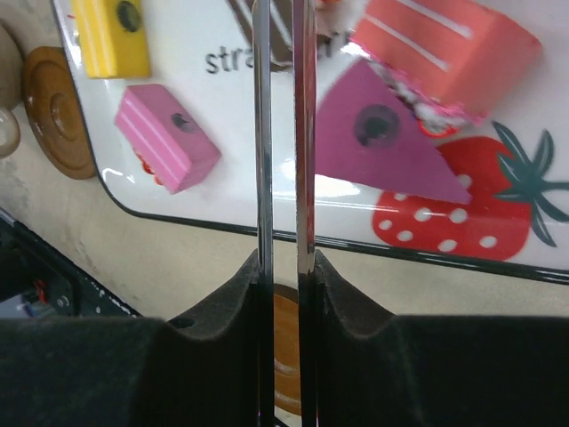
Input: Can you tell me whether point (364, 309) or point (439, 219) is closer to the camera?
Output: Point (364, 309).
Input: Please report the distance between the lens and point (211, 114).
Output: Approx. 223 mm.
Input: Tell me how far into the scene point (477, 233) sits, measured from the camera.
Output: Approx. 163 mm.
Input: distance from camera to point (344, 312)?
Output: Approx. 80 mm.
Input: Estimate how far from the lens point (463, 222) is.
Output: Approx. 167 mm.
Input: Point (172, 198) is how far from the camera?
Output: Approx. 260 mm.
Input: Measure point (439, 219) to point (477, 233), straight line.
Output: Approx. 18 mm.
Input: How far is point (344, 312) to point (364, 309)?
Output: Approx. 6 mm.
